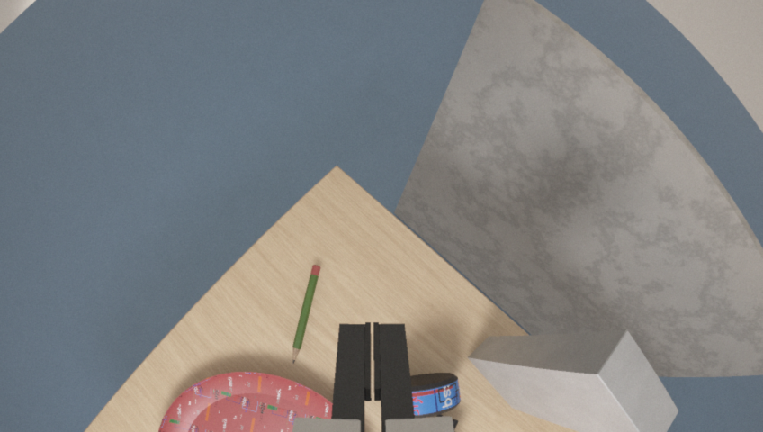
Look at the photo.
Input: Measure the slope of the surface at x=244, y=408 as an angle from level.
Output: About 0°
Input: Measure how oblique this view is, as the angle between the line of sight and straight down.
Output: About 20°
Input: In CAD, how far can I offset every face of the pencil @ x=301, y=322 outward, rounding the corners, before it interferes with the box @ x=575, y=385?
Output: About 8 inches
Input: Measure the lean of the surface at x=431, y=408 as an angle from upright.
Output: About 89°
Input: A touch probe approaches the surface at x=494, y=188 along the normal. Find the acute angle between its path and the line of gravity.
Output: About 90°
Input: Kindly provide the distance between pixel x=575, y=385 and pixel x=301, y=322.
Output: About 12 inches
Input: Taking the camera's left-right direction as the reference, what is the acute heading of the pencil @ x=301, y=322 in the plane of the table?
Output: About 78°
